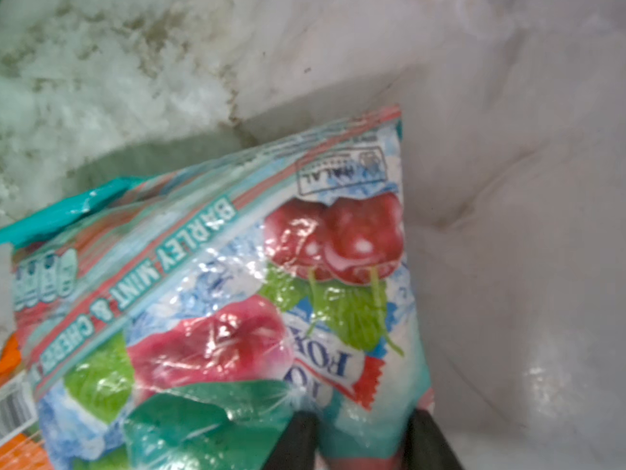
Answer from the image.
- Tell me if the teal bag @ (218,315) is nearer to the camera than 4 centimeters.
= nope
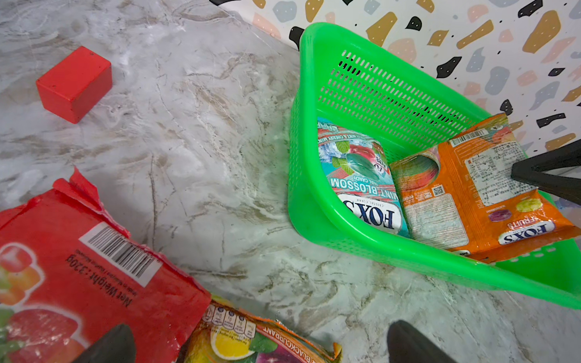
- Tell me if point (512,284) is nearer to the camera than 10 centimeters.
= nope
